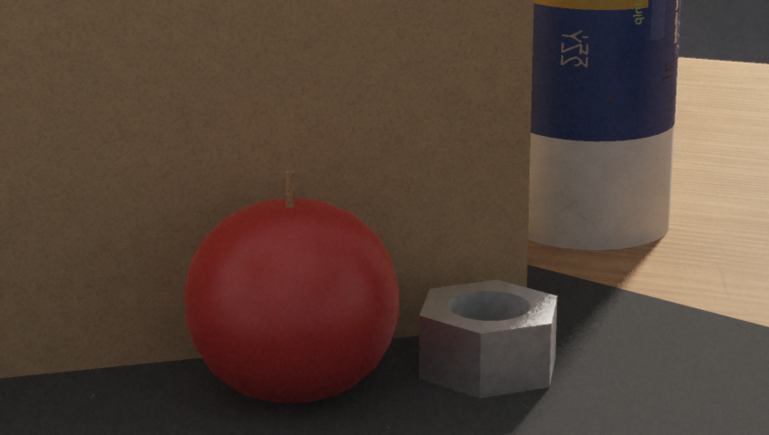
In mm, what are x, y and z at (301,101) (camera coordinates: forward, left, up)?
(548, 24, 34)

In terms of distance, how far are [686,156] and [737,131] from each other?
4.6 centimetres

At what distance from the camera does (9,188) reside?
0.534m

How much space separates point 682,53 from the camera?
1987mm

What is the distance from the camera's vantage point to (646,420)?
1.713 ft

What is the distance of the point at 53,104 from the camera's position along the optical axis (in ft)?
1.736

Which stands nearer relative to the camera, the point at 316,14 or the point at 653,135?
the point at 316,14

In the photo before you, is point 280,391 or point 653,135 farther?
point 653,135

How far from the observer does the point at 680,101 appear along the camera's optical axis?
85.2 centimetres

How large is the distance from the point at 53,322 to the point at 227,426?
0.222 ft

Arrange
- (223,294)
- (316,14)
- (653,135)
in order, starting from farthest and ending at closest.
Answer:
(653,135) → (316,14) → (223,294)

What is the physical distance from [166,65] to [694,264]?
8.33 inches

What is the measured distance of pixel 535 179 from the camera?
660 mm

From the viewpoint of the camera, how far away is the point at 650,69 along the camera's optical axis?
644mm

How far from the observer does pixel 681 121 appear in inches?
32.22

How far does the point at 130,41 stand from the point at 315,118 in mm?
60

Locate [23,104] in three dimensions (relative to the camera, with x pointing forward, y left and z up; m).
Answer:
(0.527, 0.102, 0.032)
